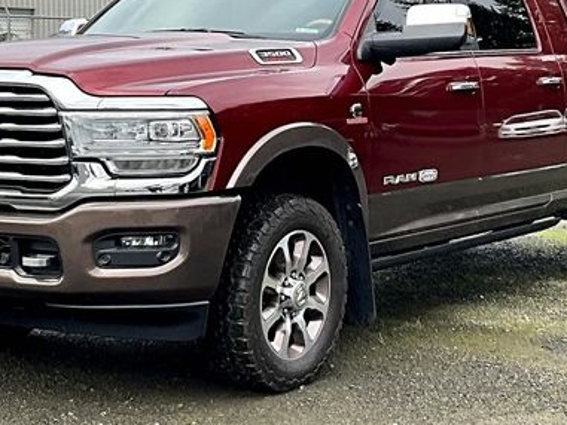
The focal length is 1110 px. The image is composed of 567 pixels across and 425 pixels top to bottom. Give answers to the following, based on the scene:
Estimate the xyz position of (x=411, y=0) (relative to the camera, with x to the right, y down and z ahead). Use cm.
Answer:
(66, -109, 569)

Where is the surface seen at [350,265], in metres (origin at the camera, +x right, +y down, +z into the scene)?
(0.31, 0.25, 5.18)

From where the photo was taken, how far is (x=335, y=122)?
16.0 feet

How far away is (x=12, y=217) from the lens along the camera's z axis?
4229 millimetres

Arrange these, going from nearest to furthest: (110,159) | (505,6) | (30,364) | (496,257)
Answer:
(110,159) → (30,364) → (505,6) → (496,257)

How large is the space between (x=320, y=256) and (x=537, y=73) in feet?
7.23

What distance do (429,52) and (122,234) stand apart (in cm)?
191

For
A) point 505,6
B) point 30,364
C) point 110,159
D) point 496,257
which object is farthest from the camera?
point 496,257

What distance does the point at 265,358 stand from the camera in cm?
455

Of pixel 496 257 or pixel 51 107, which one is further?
pixel 496 257

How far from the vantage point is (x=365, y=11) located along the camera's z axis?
531 cm

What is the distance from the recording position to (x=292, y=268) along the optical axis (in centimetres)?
474

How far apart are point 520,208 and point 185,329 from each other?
2718 mm

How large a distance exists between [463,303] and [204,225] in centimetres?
278

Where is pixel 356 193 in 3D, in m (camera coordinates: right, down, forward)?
(0.33, -0.09, 5.05)

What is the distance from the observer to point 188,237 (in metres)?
4.21

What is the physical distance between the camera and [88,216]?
4.12 meters

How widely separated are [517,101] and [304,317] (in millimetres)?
2047

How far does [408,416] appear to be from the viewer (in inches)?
175

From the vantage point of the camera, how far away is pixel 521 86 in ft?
20.2

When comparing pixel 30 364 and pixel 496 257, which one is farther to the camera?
pixel 496 257

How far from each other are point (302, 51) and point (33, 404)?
190 cm

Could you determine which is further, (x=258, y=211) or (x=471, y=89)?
(x=471, y=89)
